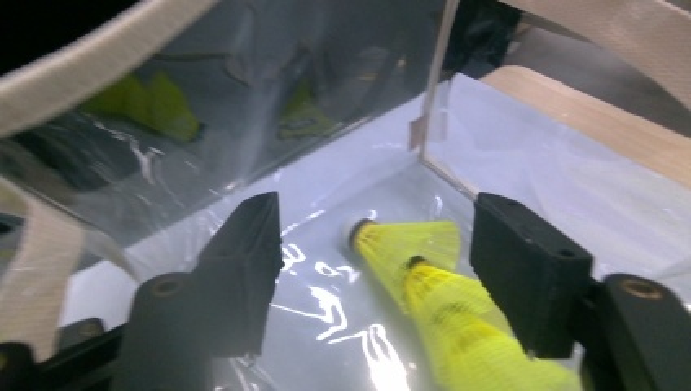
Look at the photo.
Input: For this image, determine the depth of the surface at (589,238).
Output: 261 mm
Input: Need depth of the surface at (504,232) from the camera.
Output: 85 mm
Input: How far away from the viewer does the surface at (261,227) sit?
Output: 86 mm
Input: Distance of the surface at (647,227) from the lens?
Output: 263 mm
Input: Measure the surface at (647,227) to the surface at (634,92), straight line.
Output: 1556 mm
Input: what is distance of the surface at (393,259) to the camera
Output: 226 mm
